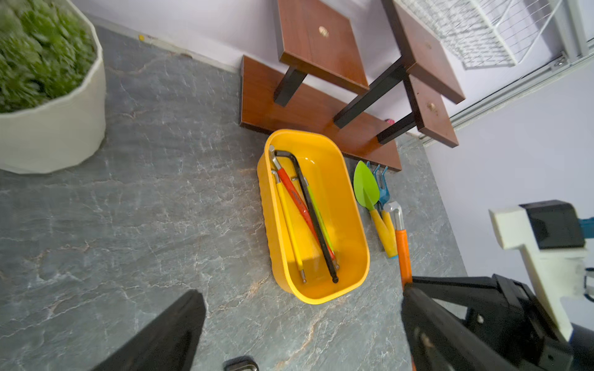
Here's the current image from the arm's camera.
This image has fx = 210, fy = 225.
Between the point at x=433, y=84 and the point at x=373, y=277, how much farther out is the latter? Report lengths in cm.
Estimated 11.1 centimetres.
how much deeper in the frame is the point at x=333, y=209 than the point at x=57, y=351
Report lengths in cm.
20.7 centimetres, approximately.
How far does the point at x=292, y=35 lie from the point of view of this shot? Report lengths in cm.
Looks like 26.3 centimetres.
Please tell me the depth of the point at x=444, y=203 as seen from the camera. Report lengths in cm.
I'd say 71.5 centimetres.
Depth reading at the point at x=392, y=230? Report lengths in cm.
It's about 46.3 centimetres away.
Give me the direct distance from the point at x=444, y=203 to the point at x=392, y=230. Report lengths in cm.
Just about 38.6 centimetres.
